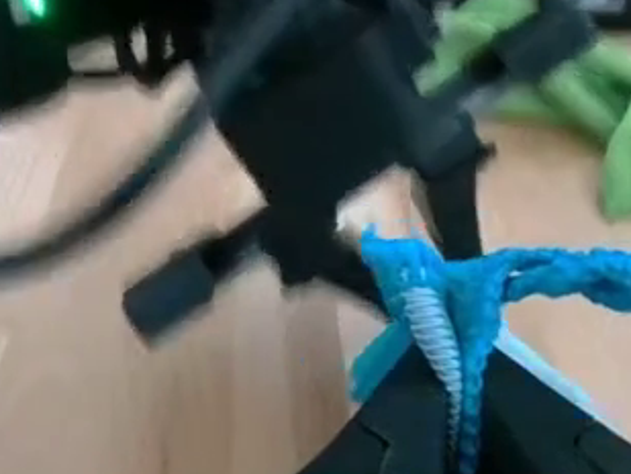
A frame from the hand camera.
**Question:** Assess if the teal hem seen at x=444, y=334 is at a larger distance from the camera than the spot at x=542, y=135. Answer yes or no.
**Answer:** No

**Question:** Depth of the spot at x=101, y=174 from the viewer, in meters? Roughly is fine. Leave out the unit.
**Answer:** 0.37

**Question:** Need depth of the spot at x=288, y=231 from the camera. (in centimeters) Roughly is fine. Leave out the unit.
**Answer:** 21

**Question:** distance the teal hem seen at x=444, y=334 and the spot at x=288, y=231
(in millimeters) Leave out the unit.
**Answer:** 120

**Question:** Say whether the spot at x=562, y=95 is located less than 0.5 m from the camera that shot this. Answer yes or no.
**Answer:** Yes

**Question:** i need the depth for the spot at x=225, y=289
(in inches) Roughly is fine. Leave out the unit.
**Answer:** 12

